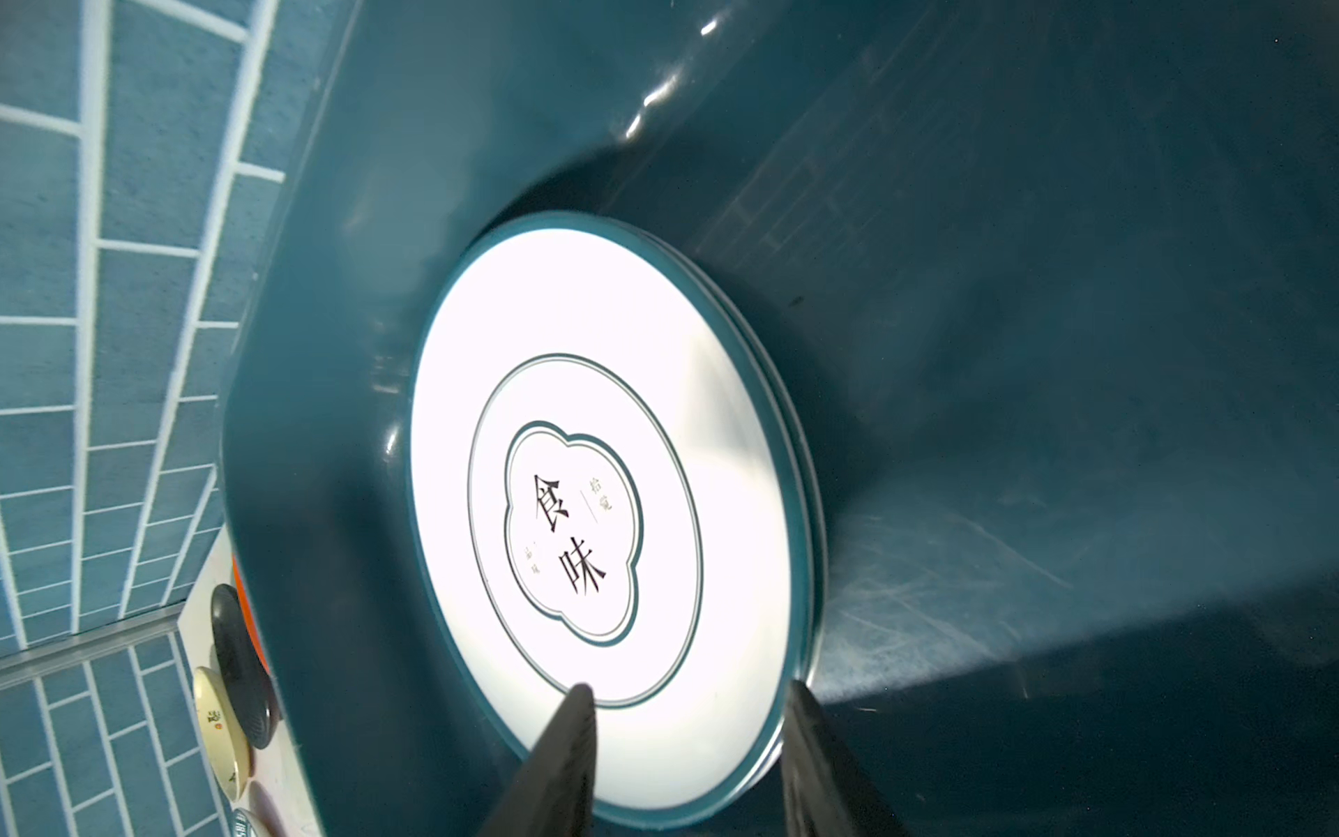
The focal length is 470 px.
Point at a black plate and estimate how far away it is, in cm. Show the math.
Location: (248, 687)
Edges: (212, 594), (269, 741)
Size in the image = sqrt((269 - 212)**2 + (741 - 594)**2) = 158 px
Physical size ~ 14.7 cm
Depth = focal length * physical size / size in the image = 470 * 14.7 / 158 = 43.7 cm
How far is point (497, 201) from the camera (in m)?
0.158
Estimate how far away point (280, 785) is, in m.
0.496
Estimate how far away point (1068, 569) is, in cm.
10.1
